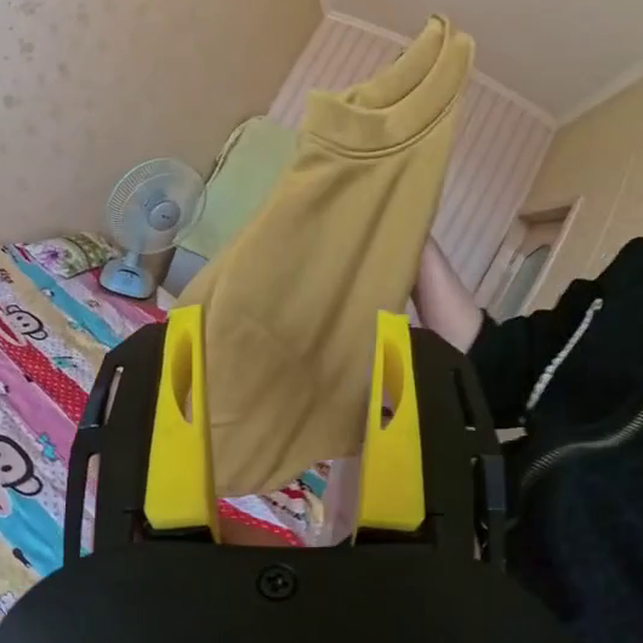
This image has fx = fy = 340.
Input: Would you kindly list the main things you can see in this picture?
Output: In view are a mustard-yellow garment, a fan, a colourful patterned bedspread, a person in dark clothing, and a black gripper with yellow fingers.
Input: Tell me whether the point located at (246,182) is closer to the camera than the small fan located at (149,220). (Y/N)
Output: N
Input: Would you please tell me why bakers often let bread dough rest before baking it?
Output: Resting gives the yeast time to produce gas, which makes the dough rise and gives the bread a lighter texture.
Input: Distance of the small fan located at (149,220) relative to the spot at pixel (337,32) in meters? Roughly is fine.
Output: 2.3
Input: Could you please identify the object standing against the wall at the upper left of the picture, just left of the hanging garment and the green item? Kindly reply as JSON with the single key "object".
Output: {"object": "fan"}
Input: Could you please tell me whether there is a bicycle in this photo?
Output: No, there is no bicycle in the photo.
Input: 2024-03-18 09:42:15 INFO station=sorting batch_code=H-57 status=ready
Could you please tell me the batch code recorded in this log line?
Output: The batch code is H-57.
